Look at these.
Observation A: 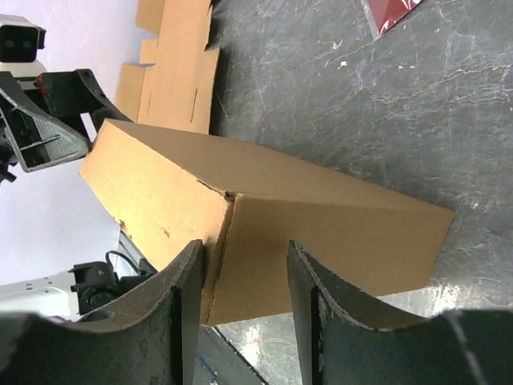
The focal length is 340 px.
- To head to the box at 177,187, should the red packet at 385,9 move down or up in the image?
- down
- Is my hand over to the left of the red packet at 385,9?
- yes
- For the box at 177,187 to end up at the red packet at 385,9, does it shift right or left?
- right
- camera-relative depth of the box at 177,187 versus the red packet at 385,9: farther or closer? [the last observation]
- closer
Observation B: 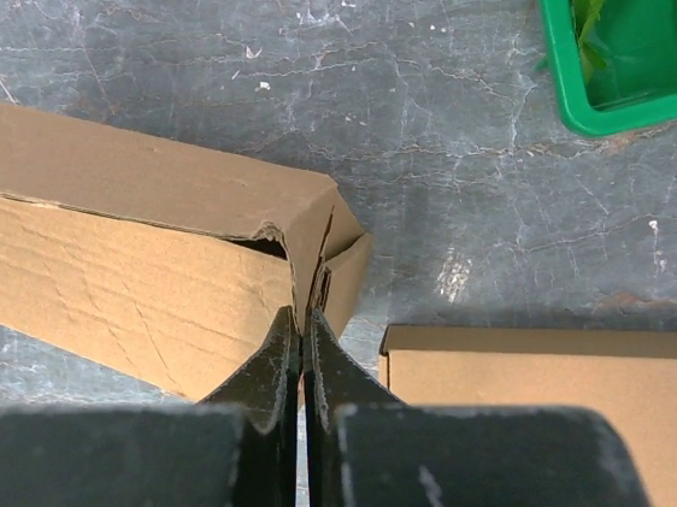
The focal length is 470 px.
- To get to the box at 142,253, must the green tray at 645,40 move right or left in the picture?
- left
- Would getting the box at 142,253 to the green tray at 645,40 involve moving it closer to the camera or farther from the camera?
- farther
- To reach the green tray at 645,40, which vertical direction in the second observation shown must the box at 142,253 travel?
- up
